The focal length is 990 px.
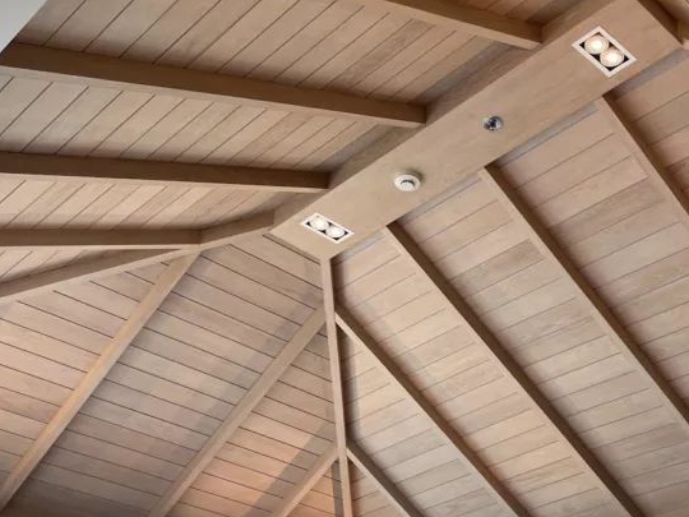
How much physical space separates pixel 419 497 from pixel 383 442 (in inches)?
16.6

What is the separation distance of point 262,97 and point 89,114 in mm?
538

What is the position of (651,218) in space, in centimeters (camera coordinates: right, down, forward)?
(122, -16, 387)

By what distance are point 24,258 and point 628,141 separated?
7.75 feet

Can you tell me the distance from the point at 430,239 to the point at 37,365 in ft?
6.11

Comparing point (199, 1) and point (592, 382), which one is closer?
point (199, 1)

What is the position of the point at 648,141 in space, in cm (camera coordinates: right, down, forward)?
(115, -44, 367)

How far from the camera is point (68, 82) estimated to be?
301 centimetres

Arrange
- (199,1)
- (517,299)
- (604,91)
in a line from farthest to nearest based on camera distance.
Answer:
(517,299)
(604,91)
(199,1)

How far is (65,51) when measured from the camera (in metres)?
3.00

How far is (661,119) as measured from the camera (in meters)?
3.60

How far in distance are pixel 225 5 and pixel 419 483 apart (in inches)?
124

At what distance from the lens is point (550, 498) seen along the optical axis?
196 inches

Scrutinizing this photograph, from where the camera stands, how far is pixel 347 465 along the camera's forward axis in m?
5.34

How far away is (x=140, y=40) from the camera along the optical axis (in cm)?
302

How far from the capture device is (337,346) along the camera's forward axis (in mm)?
4807

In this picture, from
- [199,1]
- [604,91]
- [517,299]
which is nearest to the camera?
[199,1]

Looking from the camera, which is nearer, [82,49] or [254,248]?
[82,49]

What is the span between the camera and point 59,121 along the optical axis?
10.6ft

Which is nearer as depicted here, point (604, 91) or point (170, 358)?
point (604, 91)

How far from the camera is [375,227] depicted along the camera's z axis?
4226 millimetres

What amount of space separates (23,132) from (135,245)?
866mm

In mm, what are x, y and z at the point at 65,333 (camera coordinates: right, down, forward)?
(-1220, 336, 4514)
